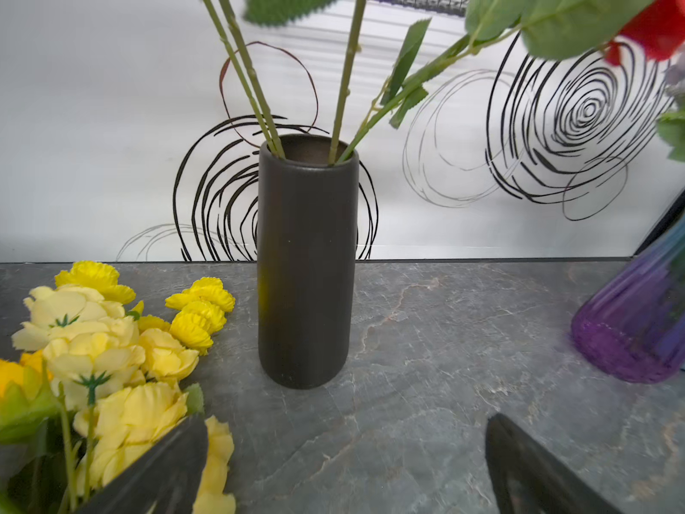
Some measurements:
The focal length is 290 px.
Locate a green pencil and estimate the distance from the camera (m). There isn't a green pencil in this view.
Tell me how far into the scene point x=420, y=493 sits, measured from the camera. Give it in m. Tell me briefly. Roughly 0.23 metres from the viewpoint.
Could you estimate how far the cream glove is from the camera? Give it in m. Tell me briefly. I don't see any cream glove in this image.
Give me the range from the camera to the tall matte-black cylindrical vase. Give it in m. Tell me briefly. That's 0.22 metres.
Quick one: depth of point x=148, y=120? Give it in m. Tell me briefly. The depth is 0.37 metres.
